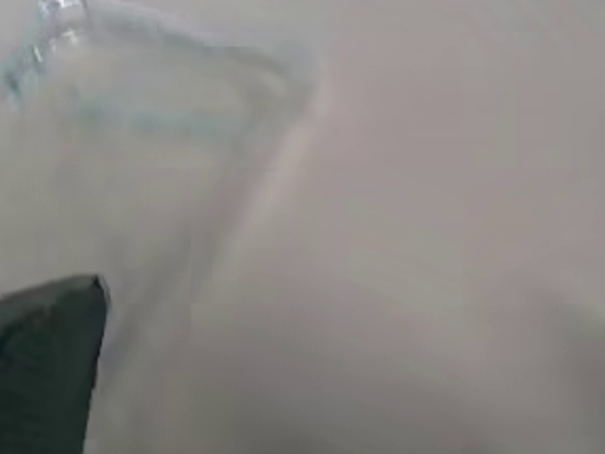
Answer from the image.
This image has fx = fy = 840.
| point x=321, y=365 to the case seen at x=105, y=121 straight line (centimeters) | 7 |
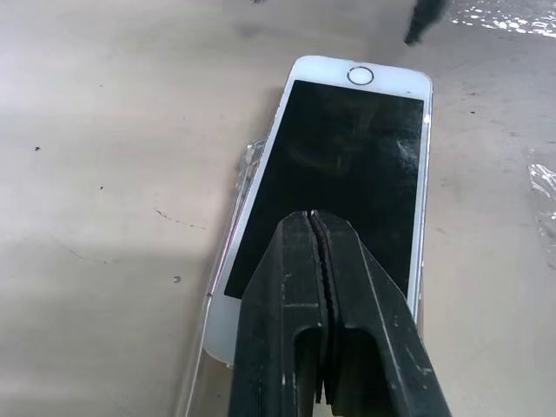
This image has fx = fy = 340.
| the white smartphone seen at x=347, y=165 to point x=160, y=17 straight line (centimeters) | 12 |
